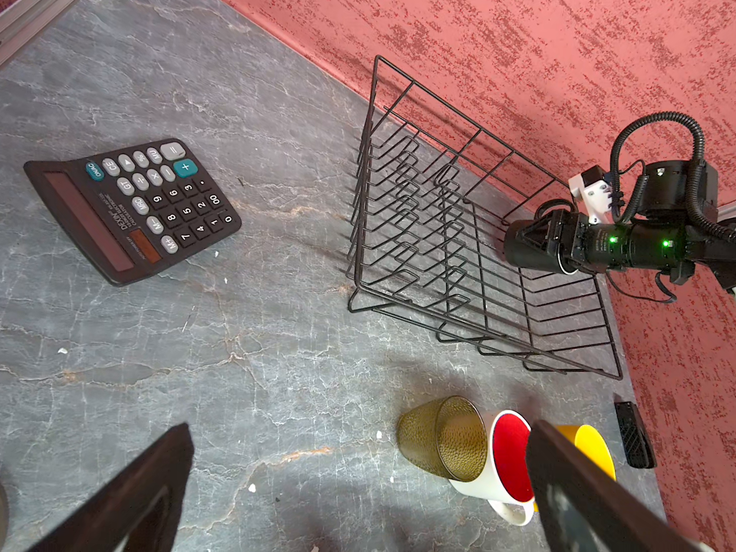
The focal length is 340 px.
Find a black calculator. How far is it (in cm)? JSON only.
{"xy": [136, 201], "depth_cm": 31.5}
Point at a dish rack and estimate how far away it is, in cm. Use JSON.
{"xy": [444, 182], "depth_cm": 62.1}
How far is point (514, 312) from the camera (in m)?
0.605
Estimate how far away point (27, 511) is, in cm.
22.9
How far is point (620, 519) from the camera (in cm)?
6.2
